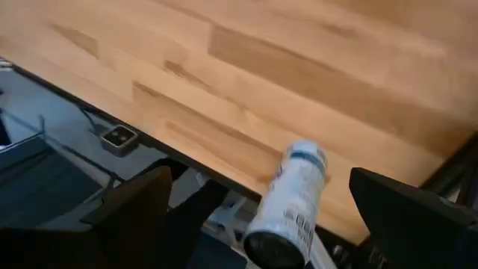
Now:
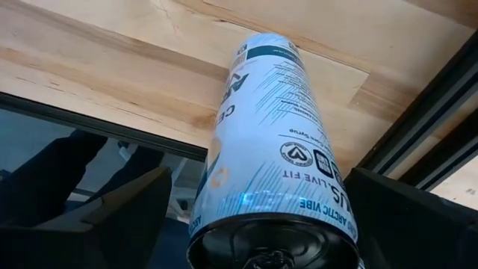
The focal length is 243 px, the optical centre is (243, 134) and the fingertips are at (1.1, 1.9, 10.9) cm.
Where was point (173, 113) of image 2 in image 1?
[248, 171]
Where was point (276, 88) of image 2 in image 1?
[297, 179]
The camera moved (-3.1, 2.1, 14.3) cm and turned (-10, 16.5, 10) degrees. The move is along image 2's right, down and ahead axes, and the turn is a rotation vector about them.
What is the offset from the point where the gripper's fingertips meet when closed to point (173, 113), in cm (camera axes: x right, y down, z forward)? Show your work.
Match in image 1: (248, 171)
Lens distortion: small
With the camera's turn undone = (248, 171) rotated by (10, -16.5, -10) degrees = (180, 134)
Disparity in y = 134 − 113 = 21 px
Pixels from centre = 134 − 134 = 0 px
Depth = (focal length × move down − pixels from centre × move ahead) / disparity = (243 × 2.1 − 0 × 14.3) / 21 = (510.3 − 0) / 21 = 510.3 / 21 = 24.3 cm
Right of the camera = (x − centre x) × depth / focal length = (173 − 243) × 24.3 / 243 = -7.0 cm
Down from the camera = (y − centre y) × depth / focal length = (113 − 134) × 24.3 / 243 = -2.1 cm
Offset = (right, down, depth) − fingertips = (-7.0, -2.1, 24.3) − (1.1, 1.9, 10.9) = (-8.1, -4.0, 13.4) cm
Is that point where the fingertips would close? no
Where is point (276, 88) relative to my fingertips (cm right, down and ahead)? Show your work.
Match in image 1: (297, 179)
Lens distortion: small
With the camera's turn undone = (297, 179) rotated by (10, -16.5, -10) degrees = (229, 132)
Disparity in x = 229 − 276 = -47 px
Pixels from centre = 229 − 243 = -14 px
Depth = (focal length × move right − pixels from centre × move ahead) / disparity = (243 × (-3.1) − (-14) × 14.3) / (-47) = (-753.3 − (-200.2)) / (-47) = -553.1 / (-47) = 11.8 cm
Right of the camera = (x − centre x) × depth / focal length = (276 − 243) × 11.8 / 243 = 1.6 cm
Down from the camera = (y − centre y) × depth / focal length = (88 − 134) × 11.8 / 243 = -2.2 cm
Offset = (right, down, depth) − fingertips = (1.6, -2.2, 11.8) − (1.1, 1.9, 10.9) = (0.5, -4.1, 0.9) cm
Is that point where the fingertips would close? no
